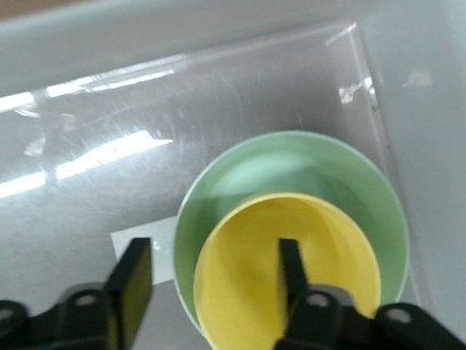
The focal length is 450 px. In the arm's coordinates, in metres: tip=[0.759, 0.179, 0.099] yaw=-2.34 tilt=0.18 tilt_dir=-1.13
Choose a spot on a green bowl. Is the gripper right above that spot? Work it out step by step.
Green bowl: at (293, 164)
Spot straight below the gripper: (213, 251)
Offset right in the image ≈ 0.047 m
Offset up in the image ≈ 0.037 m
Image right, in the arm's axes = (cos(yaw), sin(yaw)) = (cos(-2.34), sin(-2.34)) = (-0.696, -0.718)
Image up, in the arm's axes = (-sin(yaw), cos(yaw)) = (0.718, -0.696)
Move = offset right × image right + offset up × image up = 0.047 × (-0.696, -0.718) + 0.037 × (0.718, -0.696) = (-0.006, -0.059) m
New position = tip + move = (0.759, 0.179) + (-0.006, -0.059) = (0.753, 0.120) m
Length of the move = √((-0.006)² + (-0.059)²) = 0.059 m
Lined up (within 0.02 m)? 0.059 ≥ 0.02, so no
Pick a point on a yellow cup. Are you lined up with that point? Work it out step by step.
Yellow cup: at (247, 280)
Spot straight below the gripper: (213, 251)
Offset right in the image ≈ 0.017 m
Offset up in the image ≈ -0.021 m
Image right, in the arm's axes = (cos(yaw), sin(yaw)) = (cos(-2.34), sin(-2.34)) = (-0.696, -0.718)
Image up, in the arm's axes = (-sin(yaw), cos(yaw)) = (0.718, -0.696)
Move = offset right × image right + offset up × image up = 0.017 × (-0.696, -0.718) + (-0.021) × (0.718, -0.696) = (-0.027, 0.002) m
New position = tip + move = (0.759, 0.179) + (-0.027, 0.002) = (0.732, 0.181) m
Length of the move = √((-0.027)² + 0.002²) = 0.027 m
Lined up (within 0.02 m)? 0.027 ≥ 0.02, so no
